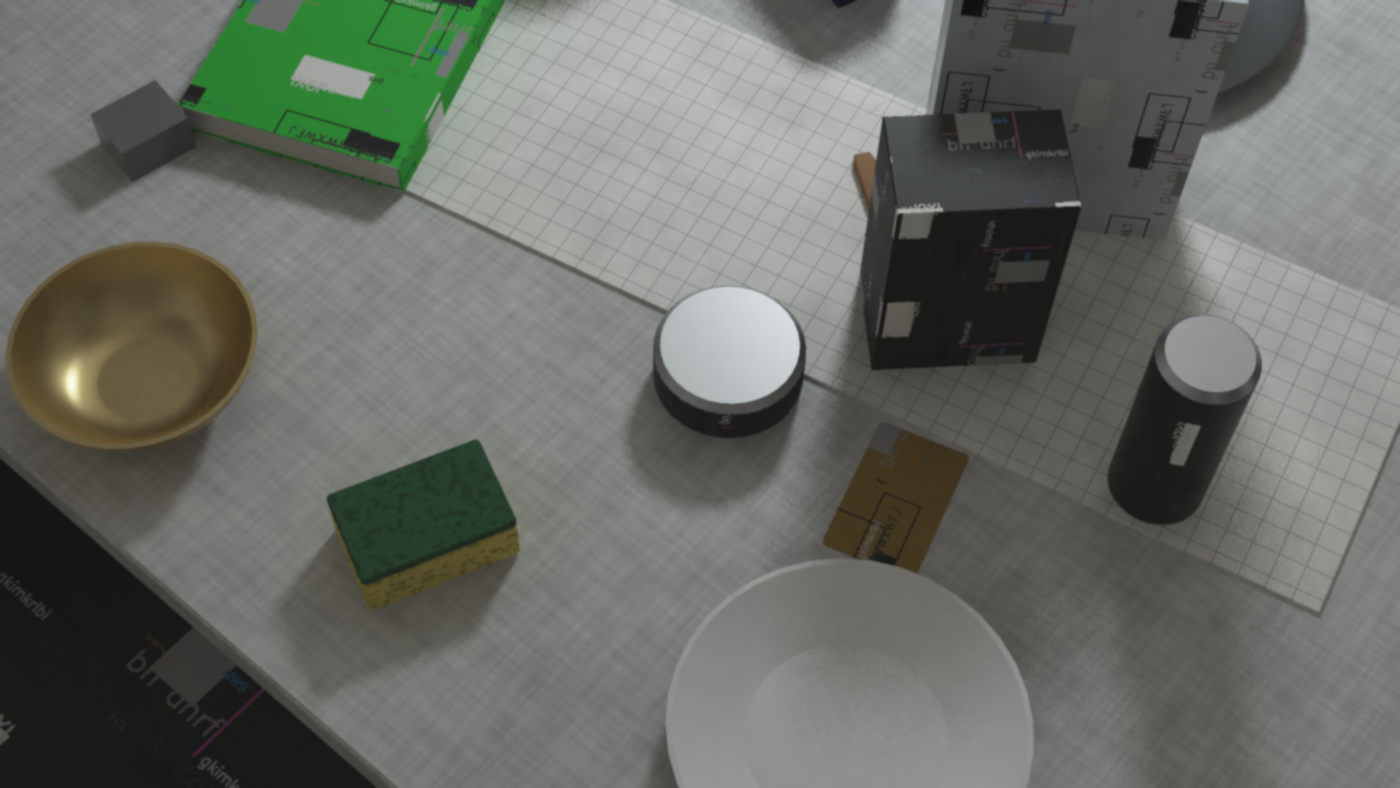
<question>From this photo, how wide is the card (cm)? Format: JSON</question>
<answer>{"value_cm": 5.4}</answer>
<question>Judging by the image, how wide do you think the can at [1183, 418] is (cm)? Format: JSON</question>
<answer>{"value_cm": 5.2}</answer>
